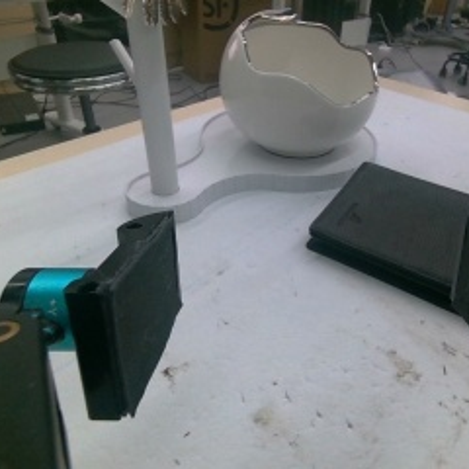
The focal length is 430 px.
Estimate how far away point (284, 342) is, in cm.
22.5
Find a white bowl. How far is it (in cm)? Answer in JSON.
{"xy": [298, 81], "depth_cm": 30.4}
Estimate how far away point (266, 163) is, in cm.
35.8
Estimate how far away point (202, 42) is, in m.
2.386
